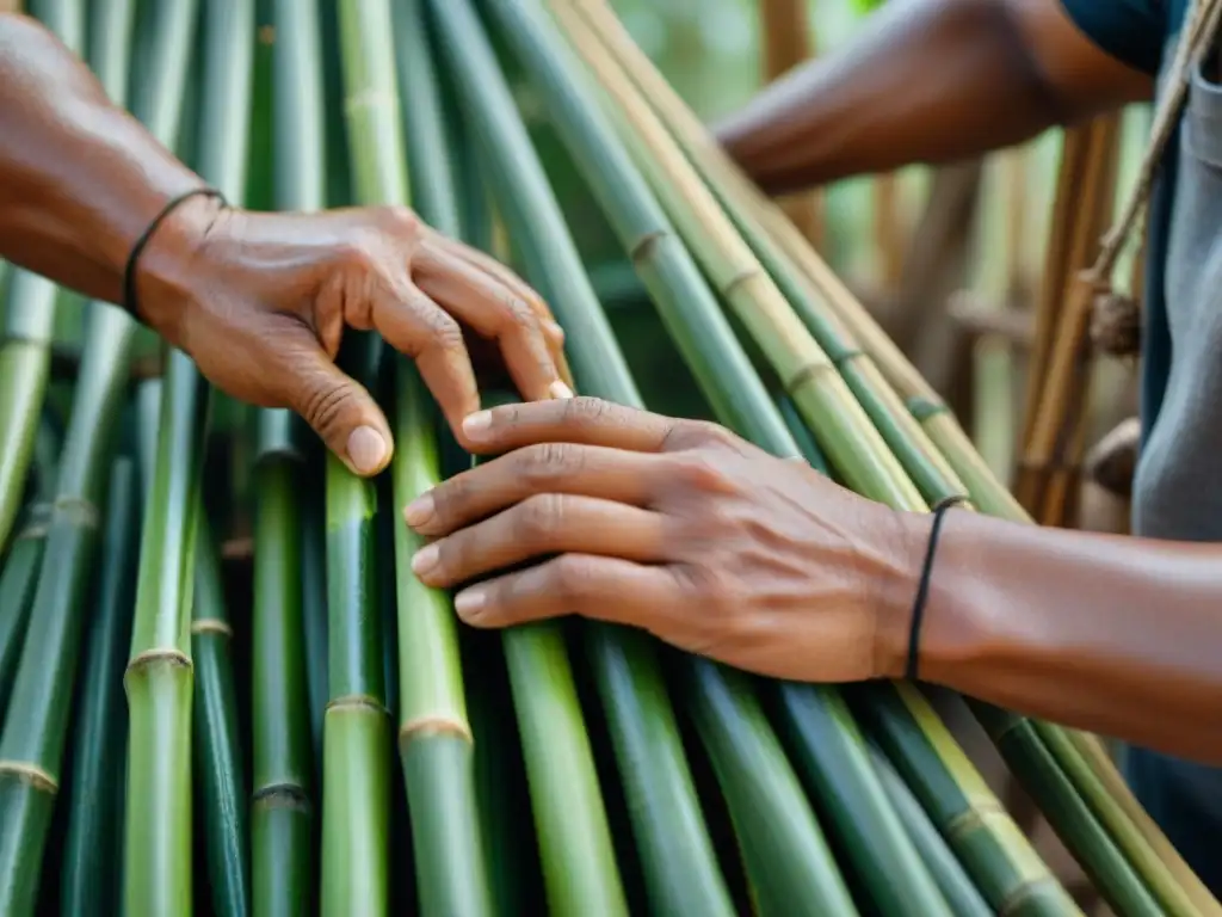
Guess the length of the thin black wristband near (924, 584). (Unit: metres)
0.063
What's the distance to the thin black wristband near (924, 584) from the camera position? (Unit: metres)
0.634
